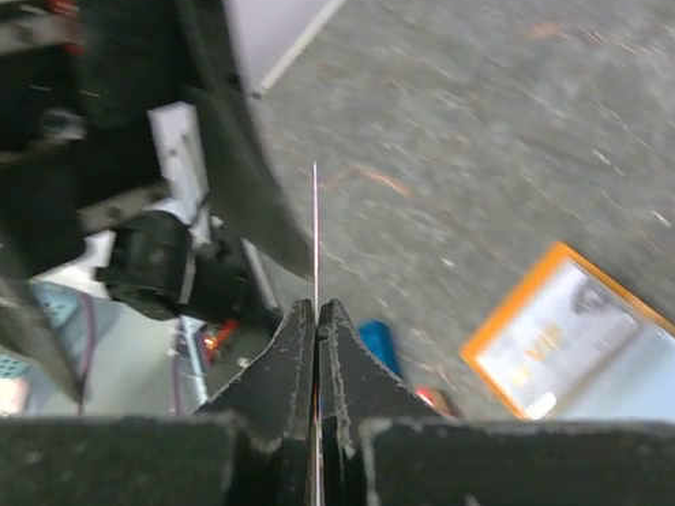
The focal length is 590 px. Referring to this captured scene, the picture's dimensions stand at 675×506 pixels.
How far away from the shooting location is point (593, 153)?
40.7cm

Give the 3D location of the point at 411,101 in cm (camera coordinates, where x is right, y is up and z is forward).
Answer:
(6.8, 14.0, 54.3)

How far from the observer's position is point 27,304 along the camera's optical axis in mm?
174

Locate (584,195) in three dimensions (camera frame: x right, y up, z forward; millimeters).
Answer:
(167, 39, 402)

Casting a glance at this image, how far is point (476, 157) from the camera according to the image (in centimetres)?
47.3

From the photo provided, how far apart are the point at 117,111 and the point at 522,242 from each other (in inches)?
11.59

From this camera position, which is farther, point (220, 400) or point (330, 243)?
point (330, 243)

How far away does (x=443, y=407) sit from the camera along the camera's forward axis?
1.353ft

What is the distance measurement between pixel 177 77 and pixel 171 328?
489 mm

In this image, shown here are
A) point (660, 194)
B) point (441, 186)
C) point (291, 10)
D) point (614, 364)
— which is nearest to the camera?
point (614, 364)

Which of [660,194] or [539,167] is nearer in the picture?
[660,194]

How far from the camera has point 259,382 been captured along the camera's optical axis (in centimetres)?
9.2

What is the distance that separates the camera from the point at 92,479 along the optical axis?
0.106 feet

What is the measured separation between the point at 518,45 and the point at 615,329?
25.2 centimetres

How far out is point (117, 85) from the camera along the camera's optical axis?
0.224 meters

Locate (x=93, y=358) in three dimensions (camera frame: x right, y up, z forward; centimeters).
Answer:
(-32.9, -14.1, 78.7)

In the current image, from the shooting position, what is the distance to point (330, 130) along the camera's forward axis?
0.608 m

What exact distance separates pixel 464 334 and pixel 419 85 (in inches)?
9.58

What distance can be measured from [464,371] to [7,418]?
404 millimetres

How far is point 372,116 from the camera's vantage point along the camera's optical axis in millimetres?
571

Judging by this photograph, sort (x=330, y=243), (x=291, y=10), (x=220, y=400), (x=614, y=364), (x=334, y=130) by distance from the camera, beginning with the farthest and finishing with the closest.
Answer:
(x=291, y=10)
(x=334, y=130)
(x=330, y=243)
(x=614, y=364)
(x=220, y=400)

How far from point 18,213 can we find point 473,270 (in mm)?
315

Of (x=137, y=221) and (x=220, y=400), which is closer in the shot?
(x=220, y=400)
